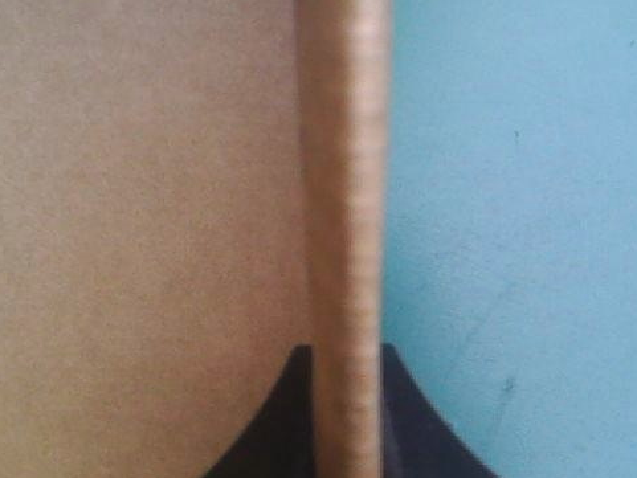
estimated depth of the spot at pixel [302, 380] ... 10 cm
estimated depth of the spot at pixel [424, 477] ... 8 cm
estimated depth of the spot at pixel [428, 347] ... 37 cm
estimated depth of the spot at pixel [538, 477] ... 34 cm
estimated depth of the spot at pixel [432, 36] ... 41 cm
